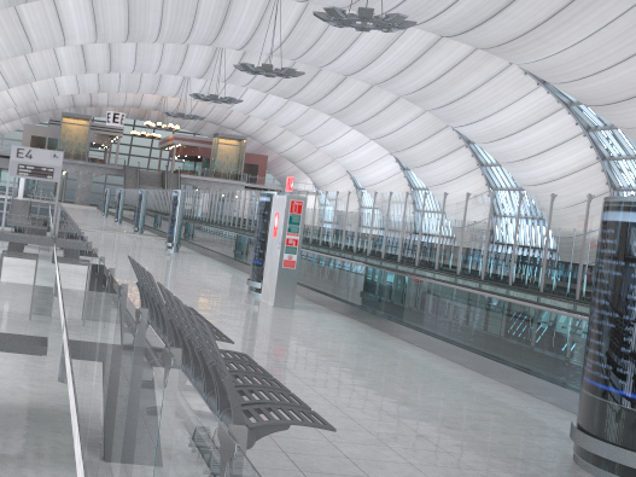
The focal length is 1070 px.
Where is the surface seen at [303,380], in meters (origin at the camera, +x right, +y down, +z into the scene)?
(-0.14, 1.30, 9.86)

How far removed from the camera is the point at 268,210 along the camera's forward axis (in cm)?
1899

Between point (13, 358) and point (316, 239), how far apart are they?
17.6 m

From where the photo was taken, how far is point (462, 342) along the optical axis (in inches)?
515

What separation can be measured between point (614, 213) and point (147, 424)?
5.09m

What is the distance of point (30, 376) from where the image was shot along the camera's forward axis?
35867 mm

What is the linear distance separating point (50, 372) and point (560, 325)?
29.1 m

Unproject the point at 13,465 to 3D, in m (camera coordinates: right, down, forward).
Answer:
(-6.99, 5.24, 24.29)

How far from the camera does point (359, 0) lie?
50.0 meters

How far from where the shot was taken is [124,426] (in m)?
3.83

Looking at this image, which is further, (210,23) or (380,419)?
(210,23)

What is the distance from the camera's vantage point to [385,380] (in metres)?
10.6

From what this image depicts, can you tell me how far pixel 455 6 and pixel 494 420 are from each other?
41780 millimetres

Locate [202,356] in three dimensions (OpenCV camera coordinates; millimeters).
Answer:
(-666, 678, 6134)

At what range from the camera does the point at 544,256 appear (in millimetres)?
14603

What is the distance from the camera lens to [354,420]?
8.23 metres

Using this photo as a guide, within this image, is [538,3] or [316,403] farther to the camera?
[538,3]

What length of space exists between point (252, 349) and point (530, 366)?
2881mm

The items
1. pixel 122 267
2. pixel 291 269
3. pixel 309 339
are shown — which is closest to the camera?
pixel 309 339

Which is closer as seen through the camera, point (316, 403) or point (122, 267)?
point (316, 403)

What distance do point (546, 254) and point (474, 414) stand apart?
5701 millimetres

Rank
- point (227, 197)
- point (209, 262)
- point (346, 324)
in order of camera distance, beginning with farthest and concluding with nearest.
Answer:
point (227, 197) > point (209, 262) > point (346, 324)

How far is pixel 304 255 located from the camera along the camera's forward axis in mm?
21012
